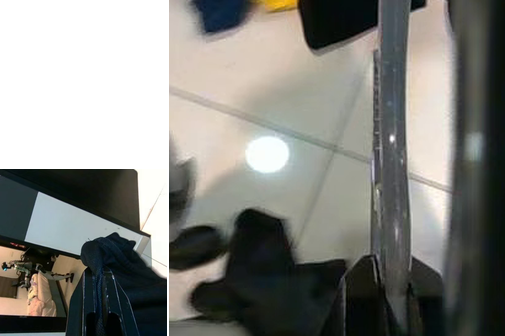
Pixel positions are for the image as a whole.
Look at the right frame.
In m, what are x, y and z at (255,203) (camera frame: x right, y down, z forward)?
(-0.130, 0.056, 0.801)

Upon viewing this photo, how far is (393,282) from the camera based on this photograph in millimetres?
85

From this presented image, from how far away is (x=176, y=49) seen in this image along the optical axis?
877 mm

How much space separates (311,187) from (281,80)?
8.03 inches

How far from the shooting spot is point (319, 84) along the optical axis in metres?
0.889

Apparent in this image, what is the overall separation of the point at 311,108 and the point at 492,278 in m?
0.816

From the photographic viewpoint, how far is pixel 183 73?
34.02 inches

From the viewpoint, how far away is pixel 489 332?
71mm

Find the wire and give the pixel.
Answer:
(389, 159)

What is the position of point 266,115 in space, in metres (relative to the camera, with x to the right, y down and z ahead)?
(-0.120, -0.091, 0.866)

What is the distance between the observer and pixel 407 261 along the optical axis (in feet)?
0.286

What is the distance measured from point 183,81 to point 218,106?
0.246 feet

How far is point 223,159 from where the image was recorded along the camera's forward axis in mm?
824

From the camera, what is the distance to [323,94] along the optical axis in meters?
0.885
